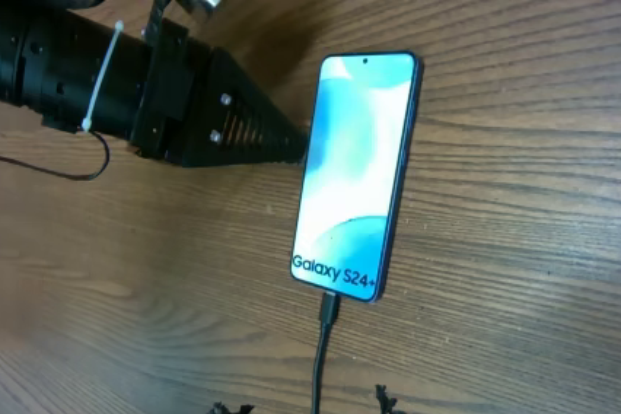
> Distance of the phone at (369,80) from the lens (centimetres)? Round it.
30 cm
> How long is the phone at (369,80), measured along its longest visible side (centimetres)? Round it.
16 cm
